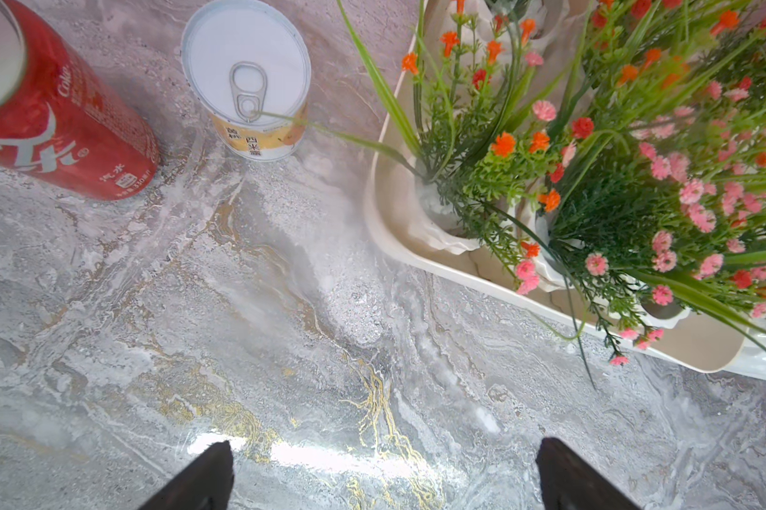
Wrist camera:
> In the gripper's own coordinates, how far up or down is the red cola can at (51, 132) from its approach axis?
It's 7.8 centimetres up in the gripper's frame.
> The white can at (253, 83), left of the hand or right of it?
left
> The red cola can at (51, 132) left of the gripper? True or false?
True.
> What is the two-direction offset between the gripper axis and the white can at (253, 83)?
It's 8.3 centimetres left and 10.0 centimetres up in the gripper's frame.
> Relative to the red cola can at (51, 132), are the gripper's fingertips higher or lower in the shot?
In the shot, the gripper's fingertips appear lower than the red cola can at (51, 132).
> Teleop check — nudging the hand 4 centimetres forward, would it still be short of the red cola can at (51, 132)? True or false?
True.
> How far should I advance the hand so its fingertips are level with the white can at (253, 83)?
16.4 centimetres ahead.
